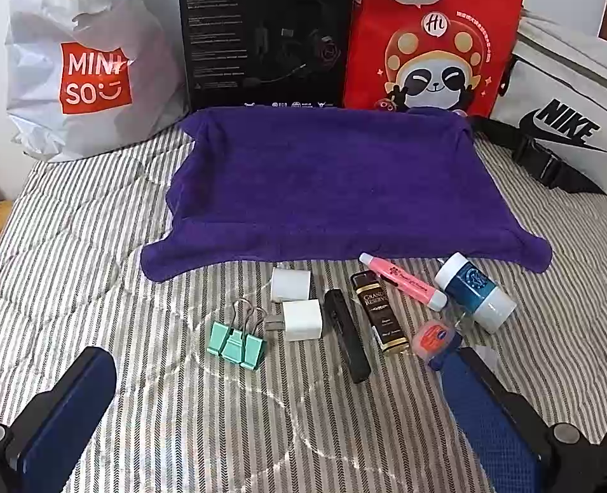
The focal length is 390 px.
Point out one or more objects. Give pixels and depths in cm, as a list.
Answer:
- blue-and-white jar (475, 291): 31.1 cm
- Miniso bag (84, 52): 33.6 cm
- Grand Reserve tube (379, 316): 31.6 cm
- red paper bag (433, 33): 42.6 cm
- pink highlighter (405, 282): 33.7 cm
- purple towel (338, 185): 42.6 cm

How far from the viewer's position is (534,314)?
331 mm

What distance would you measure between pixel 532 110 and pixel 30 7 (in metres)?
0.643

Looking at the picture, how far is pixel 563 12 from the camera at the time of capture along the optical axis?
493 millimetres

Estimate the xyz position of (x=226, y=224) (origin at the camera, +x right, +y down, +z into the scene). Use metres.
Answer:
(-0.067, -0.019, 0.334)

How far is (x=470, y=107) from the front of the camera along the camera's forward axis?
0.514m

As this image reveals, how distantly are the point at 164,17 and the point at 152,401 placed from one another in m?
0.438

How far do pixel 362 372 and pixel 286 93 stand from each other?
37.2 cm

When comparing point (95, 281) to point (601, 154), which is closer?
point (95, 281)

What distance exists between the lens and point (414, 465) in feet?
0.796

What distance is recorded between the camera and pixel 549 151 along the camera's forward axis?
44.7 cm

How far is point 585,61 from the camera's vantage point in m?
0.393

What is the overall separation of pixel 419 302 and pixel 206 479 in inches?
9.05

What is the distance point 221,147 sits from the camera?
17.39 inches

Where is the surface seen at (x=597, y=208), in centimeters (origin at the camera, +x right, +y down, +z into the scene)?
(42.9, -5.2, 44.8)

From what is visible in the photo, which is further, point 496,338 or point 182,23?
point 182,23

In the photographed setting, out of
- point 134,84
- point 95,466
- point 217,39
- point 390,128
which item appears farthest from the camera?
point 390,128

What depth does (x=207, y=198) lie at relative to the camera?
38.5cm
